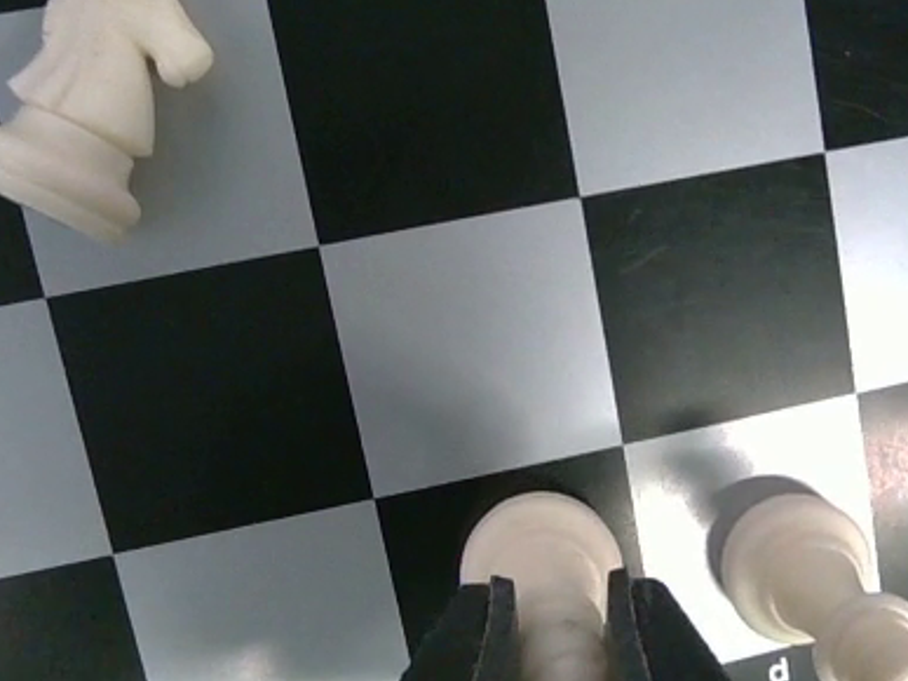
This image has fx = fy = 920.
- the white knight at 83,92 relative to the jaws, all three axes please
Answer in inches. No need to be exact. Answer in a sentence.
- In gripper coordinates, the offset from the fingertips to the white knight at 83,92 is 2 inches to the left, 2 inches up and 1 inch forward.
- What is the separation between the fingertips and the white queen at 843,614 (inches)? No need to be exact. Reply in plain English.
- Distance from the fingertips to the white queen at 843,614: 1 inch.
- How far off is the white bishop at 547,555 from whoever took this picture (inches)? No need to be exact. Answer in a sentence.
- The distance between the lens and the white bishop at 547,555 is 4 inches.
